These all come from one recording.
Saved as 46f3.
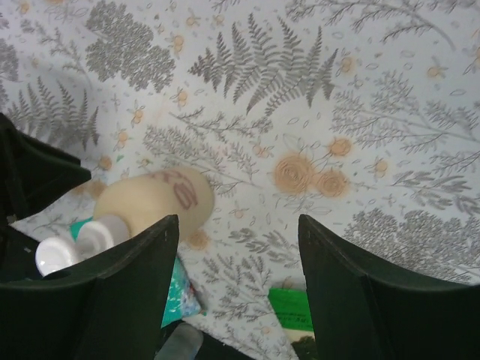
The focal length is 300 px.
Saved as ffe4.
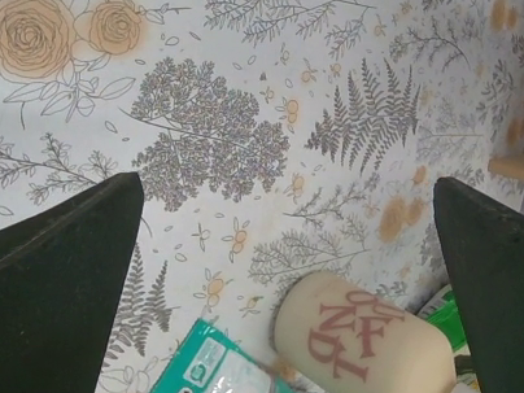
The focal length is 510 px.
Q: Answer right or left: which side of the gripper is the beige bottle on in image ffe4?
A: right
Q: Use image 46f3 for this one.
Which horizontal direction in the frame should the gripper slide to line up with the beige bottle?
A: left
